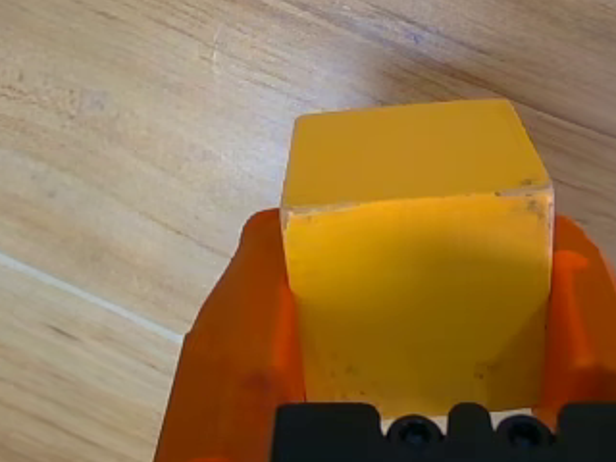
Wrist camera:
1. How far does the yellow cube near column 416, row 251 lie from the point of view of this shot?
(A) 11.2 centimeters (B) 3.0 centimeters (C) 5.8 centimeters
A
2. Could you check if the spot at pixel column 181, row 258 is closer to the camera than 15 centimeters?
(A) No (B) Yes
A
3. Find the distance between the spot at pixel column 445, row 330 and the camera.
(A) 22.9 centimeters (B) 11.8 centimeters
B
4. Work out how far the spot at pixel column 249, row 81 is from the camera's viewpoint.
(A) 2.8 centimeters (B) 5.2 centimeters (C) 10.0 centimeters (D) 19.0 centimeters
D
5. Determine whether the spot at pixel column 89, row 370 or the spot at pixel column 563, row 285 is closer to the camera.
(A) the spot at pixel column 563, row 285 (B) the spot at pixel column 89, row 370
A
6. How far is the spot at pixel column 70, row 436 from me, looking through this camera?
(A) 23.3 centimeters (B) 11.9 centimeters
A
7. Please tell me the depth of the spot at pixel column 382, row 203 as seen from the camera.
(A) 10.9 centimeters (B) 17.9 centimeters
A
